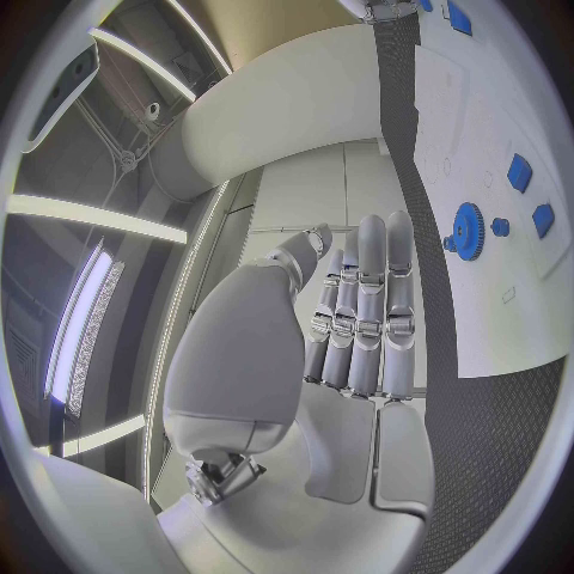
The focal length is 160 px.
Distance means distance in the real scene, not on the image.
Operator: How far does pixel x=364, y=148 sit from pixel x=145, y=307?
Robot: About 238.3 centimetres
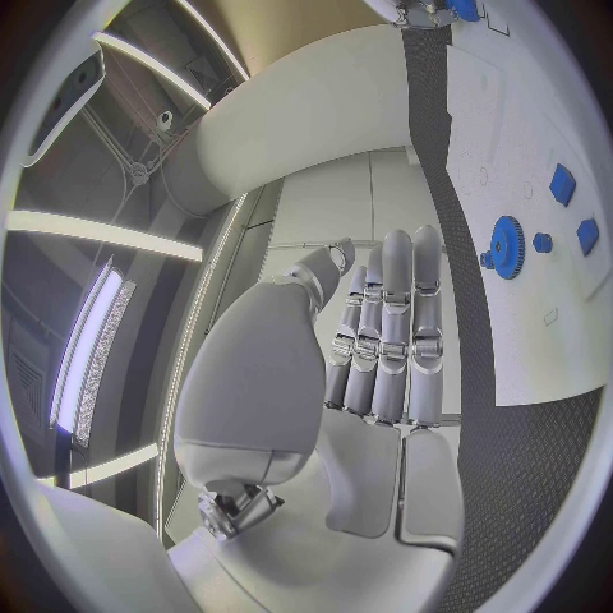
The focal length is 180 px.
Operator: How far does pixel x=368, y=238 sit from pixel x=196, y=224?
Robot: About 172.3 centimetres
